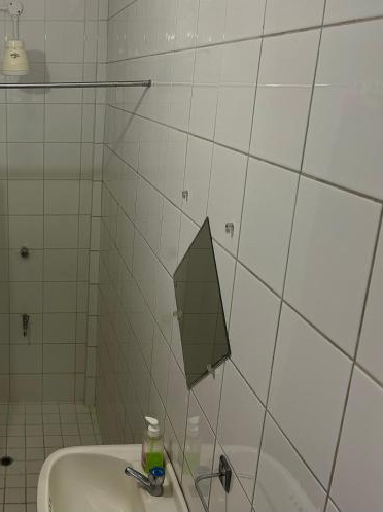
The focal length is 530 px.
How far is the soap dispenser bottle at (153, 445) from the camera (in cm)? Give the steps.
Edges: (153, 417), (153, 474)
Real size ≈ 15.8 cm
Size in the image = 474 − 417 = 57 px
Distance from the camera = focal length × real size ÷ size in the image = 530 × 15.8 ÷ 57 = 146.9 cm
